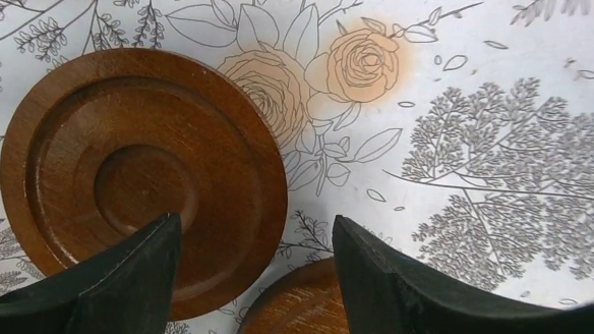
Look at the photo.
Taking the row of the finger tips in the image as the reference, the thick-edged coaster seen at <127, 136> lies above it.
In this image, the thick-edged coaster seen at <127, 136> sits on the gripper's left.
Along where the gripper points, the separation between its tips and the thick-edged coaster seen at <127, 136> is 0.9 inches.
